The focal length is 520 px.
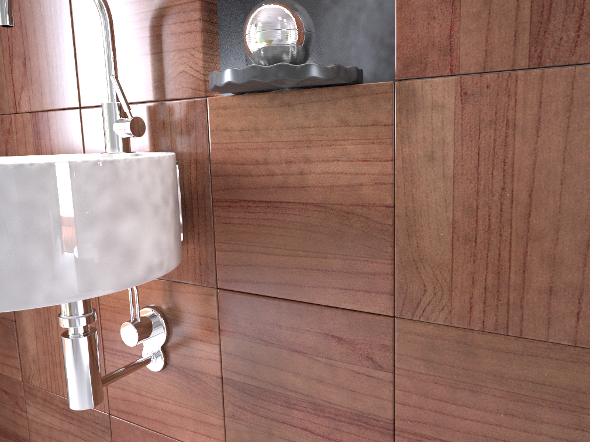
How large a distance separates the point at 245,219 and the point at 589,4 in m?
0.53

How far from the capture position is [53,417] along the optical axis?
121 cm

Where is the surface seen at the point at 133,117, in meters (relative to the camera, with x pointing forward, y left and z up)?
(0.85, 0.26, 0.17)

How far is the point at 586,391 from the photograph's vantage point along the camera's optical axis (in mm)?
603

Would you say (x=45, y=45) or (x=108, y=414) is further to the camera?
(x=108, y=414)

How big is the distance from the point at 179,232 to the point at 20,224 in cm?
25

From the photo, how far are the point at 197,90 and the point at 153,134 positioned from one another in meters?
0.12

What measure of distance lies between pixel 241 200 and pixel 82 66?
43cm

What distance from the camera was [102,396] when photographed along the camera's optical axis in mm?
861

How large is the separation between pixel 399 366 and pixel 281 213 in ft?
0.92

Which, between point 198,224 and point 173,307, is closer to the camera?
point 198,224

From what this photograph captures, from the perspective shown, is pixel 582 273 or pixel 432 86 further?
pixel 432 86

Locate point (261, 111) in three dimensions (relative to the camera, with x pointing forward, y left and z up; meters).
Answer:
(0.78, 0.05, 0.16)

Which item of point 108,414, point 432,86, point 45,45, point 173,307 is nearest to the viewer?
point 432,86

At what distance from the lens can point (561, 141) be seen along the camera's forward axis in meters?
0.58

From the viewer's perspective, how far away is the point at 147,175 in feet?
2.23

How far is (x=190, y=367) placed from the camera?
94cm

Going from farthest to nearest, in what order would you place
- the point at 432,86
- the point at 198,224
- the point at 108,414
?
the point at 108,414 > the point at 198,224 > the point at 432,86

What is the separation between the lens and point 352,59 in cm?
81

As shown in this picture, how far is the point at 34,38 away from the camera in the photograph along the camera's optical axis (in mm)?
1034

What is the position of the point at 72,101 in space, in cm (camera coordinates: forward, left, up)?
(100, 43, 23)

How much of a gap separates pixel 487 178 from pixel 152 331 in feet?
2.10

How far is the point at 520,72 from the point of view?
588mm
